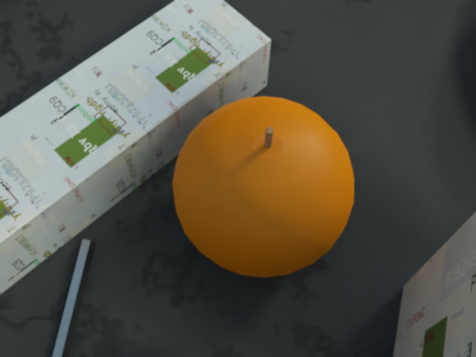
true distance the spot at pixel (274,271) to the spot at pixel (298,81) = 11.6 cm
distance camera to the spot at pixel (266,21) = 30.6 cm
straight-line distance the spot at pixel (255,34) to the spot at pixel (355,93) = 6.3 cm
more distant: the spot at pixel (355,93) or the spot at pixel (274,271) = The spot at pixel (355,93)
